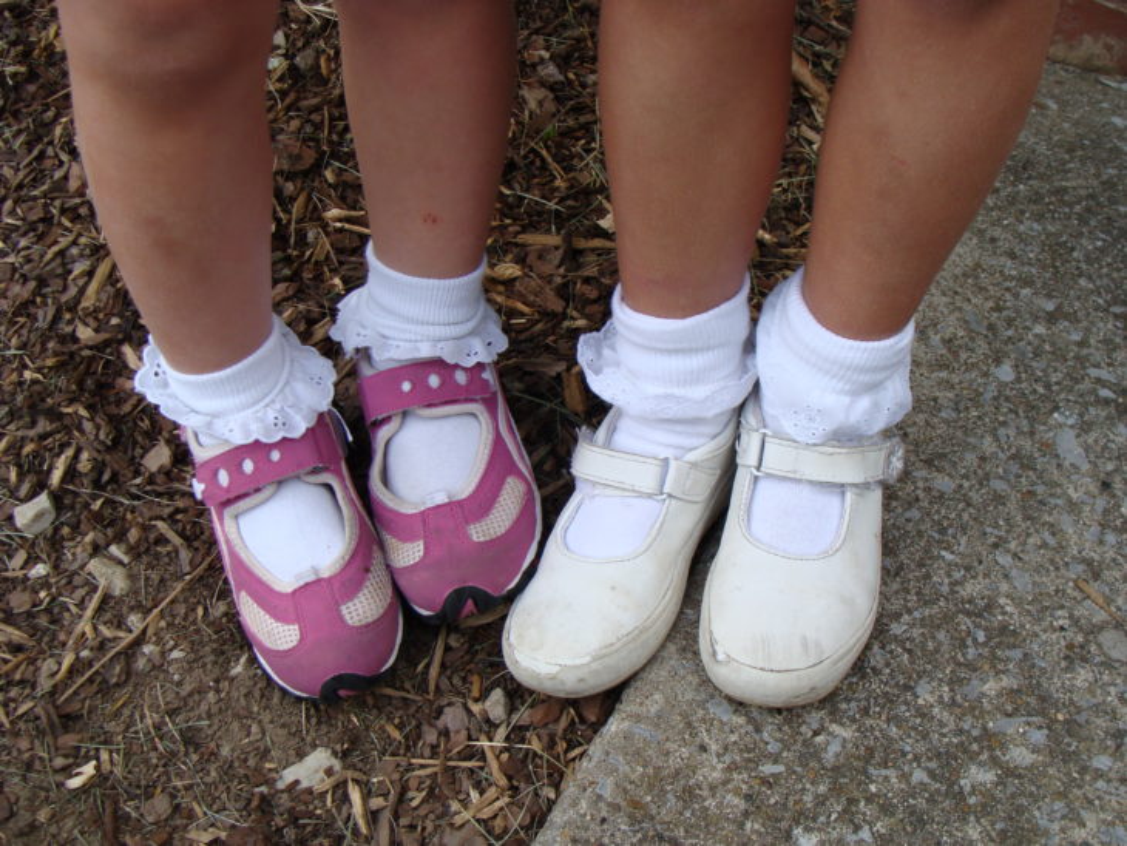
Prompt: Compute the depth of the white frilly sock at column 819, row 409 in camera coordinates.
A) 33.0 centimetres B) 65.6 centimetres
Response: B

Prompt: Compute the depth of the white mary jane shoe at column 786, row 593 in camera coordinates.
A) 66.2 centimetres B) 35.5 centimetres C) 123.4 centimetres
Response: A

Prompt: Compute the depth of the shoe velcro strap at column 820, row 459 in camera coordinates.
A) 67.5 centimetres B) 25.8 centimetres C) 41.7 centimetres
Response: A

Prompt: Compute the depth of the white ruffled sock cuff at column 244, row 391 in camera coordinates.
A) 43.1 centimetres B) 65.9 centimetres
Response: B

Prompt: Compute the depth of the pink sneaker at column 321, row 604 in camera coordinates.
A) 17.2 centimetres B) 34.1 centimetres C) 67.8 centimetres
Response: C

